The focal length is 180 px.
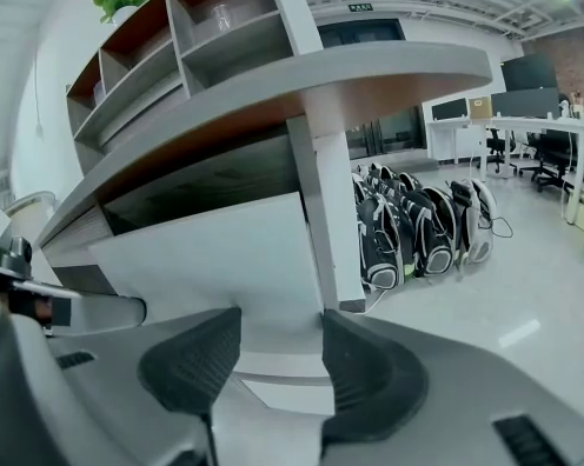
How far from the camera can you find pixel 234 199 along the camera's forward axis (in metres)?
0.13

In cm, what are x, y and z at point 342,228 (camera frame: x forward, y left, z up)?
(55.9, -16.1, 1.3)

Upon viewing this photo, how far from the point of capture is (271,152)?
3.87 inches

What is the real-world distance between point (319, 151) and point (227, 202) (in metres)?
0.40

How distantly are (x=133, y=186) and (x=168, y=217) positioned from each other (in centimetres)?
4.3

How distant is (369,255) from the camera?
28.14 inches

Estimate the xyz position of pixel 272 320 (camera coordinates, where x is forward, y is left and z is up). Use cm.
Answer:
(10.1, 1.1, -5.3)

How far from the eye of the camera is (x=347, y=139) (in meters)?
2.71

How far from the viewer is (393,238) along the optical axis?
2.245 feet

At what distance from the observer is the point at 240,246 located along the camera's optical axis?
0.276 feet

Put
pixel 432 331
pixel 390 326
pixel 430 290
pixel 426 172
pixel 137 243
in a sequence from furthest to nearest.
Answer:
pixel 426 172 > pixel 430 290 > pixel 432 331 > pixel 137 243 > pixel 390 326

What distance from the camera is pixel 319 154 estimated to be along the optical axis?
45.7cm

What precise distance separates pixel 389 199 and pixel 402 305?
18.86 inches

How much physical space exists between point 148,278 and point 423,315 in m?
0.89

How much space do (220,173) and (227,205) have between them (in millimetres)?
31

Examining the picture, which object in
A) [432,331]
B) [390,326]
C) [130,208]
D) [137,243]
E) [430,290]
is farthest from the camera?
[430,290]

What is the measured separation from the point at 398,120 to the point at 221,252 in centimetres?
355.1

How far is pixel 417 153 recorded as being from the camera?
2.51m

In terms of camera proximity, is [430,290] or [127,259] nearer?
[127,259]

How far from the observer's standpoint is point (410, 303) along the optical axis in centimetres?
69.1

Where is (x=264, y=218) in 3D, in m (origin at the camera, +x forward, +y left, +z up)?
(0.077, 0.012, 0.006)

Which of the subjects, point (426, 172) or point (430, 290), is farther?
point (426, 172)

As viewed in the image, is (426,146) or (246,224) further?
(426,146)
